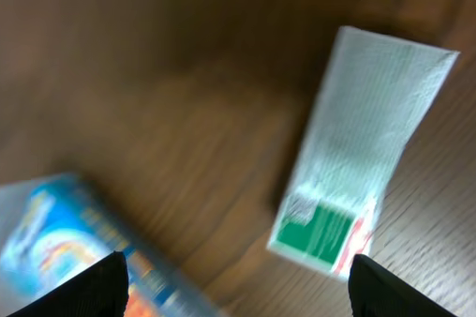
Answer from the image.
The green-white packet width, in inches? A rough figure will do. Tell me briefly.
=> The span of the green-white packet from edge to edge is 2 inches.
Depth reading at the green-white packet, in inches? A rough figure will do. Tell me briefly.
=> Looking through the camera, the green-white packet is about 5 inches away.
